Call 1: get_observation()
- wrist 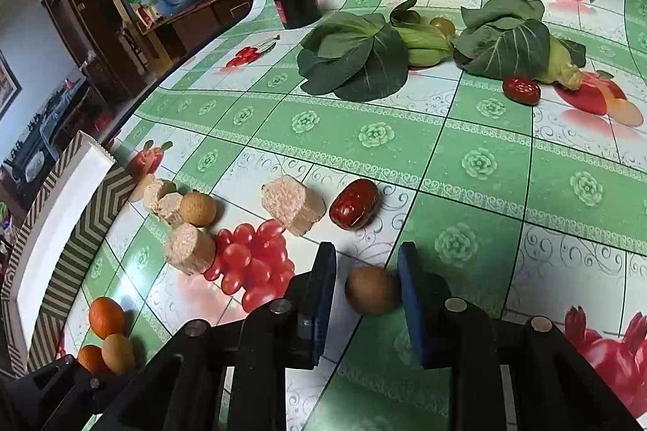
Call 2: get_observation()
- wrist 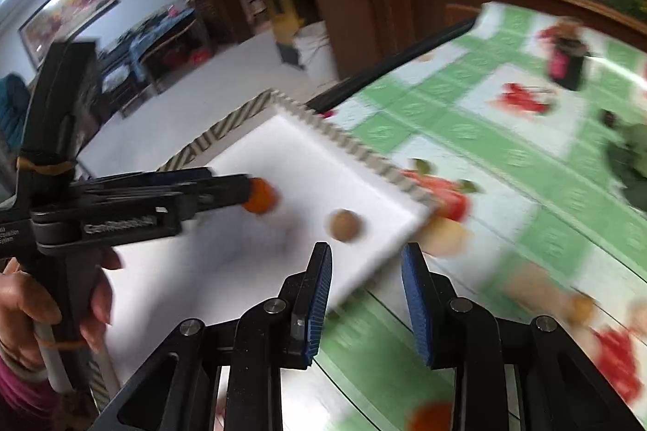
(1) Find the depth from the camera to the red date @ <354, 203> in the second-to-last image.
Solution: From the lens, the red date @ <354, 203> in the second-to-last image is about 0.135 m away.
